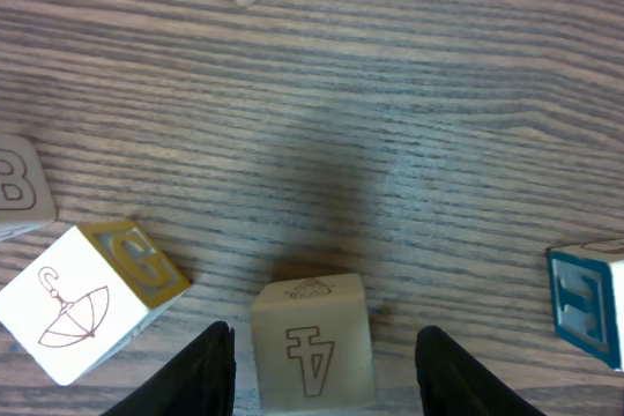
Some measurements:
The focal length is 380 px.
Q1. Distance from the end of the fingers to the pale cube at pixel x=10, y=200, please.
A1. 0.102m.

